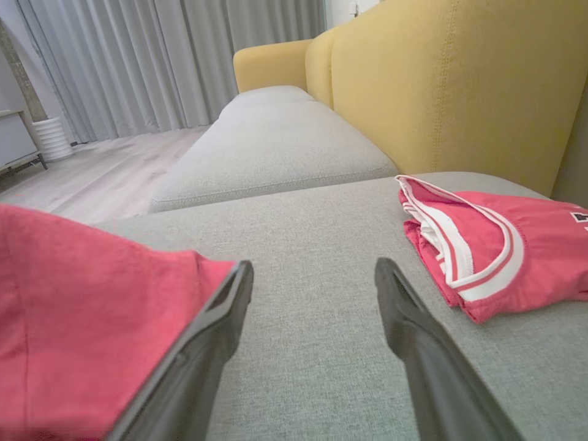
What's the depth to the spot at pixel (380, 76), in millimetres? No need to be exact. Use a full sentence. The distance between the lens and the spot at pixel (380, 76) is 782mm.
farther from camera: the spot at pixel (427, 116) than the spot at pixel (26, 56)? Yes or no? no
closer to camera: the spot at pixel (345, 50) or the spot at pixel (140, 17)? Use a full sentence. Comparing the spot at pixel (345, 50) and the spot at pixel (140, 17), the smaller distance from the camera belongs to the spot at pixel (345, 50).
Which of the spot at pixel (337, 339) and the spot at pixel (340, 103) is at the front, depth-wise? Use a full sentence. For the spot at pixel (337, 339) versus the spot at pixel (340, 103), closer to the camera is the spot at pixel (337, 339).
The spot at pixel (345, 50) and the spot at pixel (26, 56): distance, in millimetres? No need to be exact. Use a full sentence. The distance of the spot at pixel (345, 50) from the spot at pixel (26, 56) is about 3431mm.
